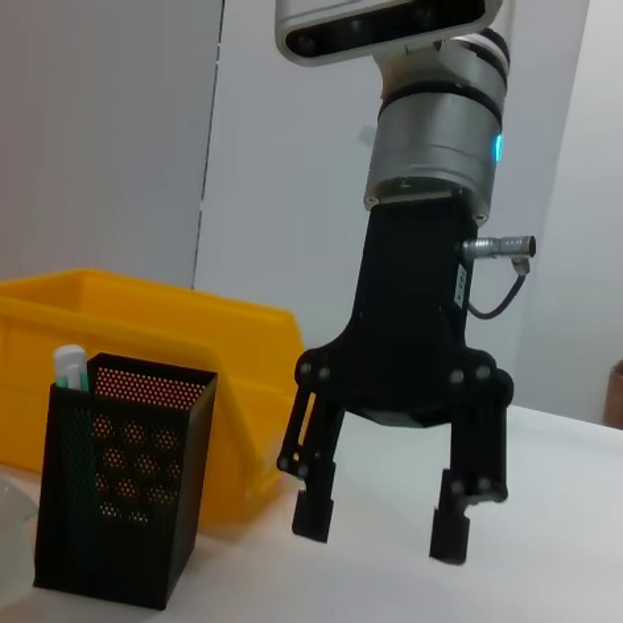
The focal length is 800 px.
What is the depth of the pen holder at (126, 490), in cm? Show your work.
Actual span ≈ 13.1 cm
Opposite edges: (104, 600), (137, 359)
Apparent span = sqrt((137 - 104)^2 + (600 - 359)^2) = 243 px
Distance = focal length * actual span / apparent span = 800 * 13.1 / 243 = 43.1 cm
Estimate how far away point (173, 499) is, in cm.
40.3
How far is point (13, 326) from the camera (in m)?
0.520
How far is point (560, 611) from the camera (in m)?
0.471
